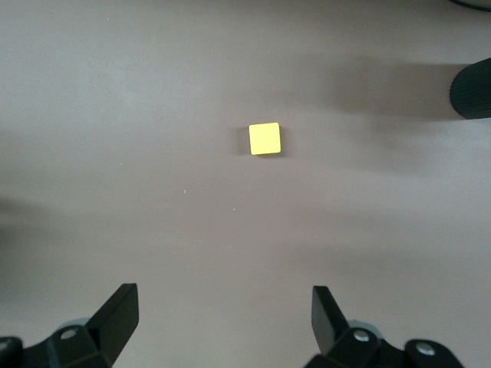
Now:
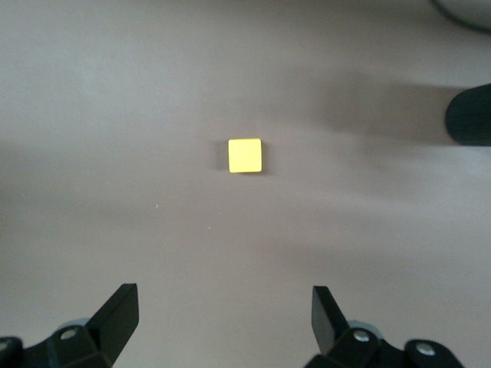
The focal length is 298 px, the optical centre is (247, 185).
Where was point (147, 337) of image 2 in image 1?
[181, 314]
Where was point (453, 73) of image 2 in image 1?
[456, 51]
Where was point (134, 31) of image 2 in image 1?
[157, 32]
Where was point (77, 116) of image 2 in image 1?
[109, 112]
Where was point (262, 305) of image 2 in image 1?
[286, 279]
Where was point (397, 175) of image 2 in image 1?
[407, 150]
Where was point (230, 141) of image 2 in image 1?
[250, 126]
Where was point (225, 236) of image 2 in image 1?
[249, 216]
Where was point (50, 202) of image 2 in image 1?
[88, 192]
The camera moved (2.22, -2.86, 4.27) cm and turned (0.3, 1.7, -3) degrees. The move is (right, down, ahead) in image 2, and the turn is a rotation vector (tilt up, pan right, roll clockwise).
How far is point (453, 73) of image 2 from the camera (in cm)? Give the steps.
Same point in image 1: (456, 51)
Lens distortion: small
Without the rotation = (456, 51) rotated by (-0.3, -1.7, 3) degrees = (449, 66)
Disparity in y = 66 - 73 = -7 px, too small to triangulate
Estimated depth ≈ 47.8 cm
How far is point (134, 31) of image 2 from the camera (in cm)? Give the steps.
Same point in image 1: (157, 32)
Lens distortion: small
Without the rotation = (157, 32) rotated by (-0.3, -1.7, 3) degrees = (156, 28)
Disparity in x = 156 - 134 = 22 px
Pixels from centre = 156 - 247 = -91 px
Depth = (focal length · move right - pixels from centre · move ahead) / disparity = (298 · 2.22 - (-91) · 4.27) / 22 = (661.56 - (-388.57)) / 22 = 1050.13 / 22 = 47.7 cm
